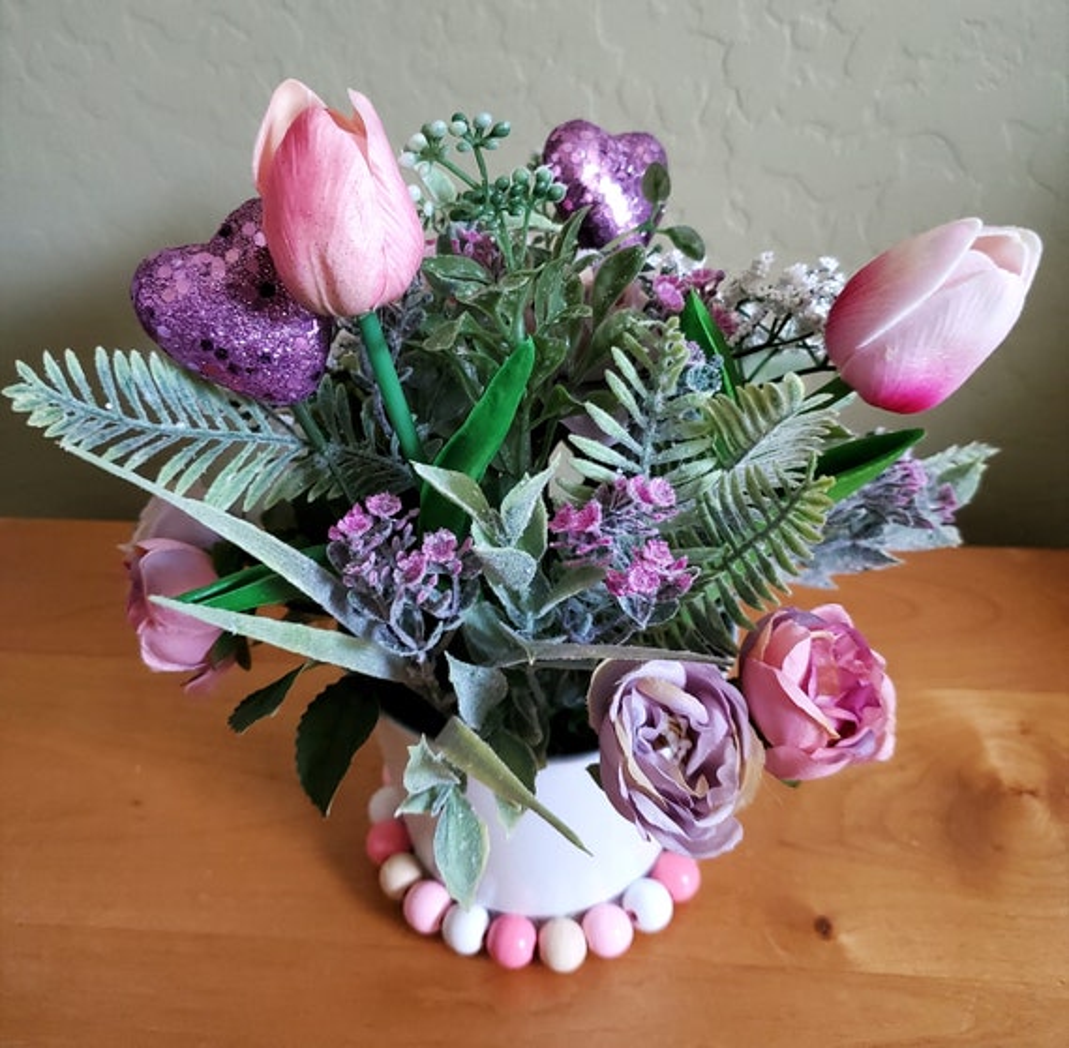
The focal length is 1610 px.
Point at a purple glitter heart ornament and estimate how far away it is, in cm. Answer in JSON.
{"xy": [231, 314], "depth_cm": 43.5}
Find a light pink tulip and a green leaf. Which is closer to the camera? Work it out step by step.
Light pink tulip: pixel (334, 205), depth ≈ 39.6 cm
Green leaf: pixel (302, 640), depth ≈ 44.3 cm
Depths: 39.6 < 44.3
Closer to the camera: light pink tulip
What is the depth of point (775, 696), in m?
0.45
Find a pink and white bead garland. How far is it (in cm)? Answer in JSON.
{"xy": [520, 928], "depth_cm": 57.6}
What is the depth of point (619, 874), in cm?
58.2
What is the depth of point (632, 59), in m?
0.65
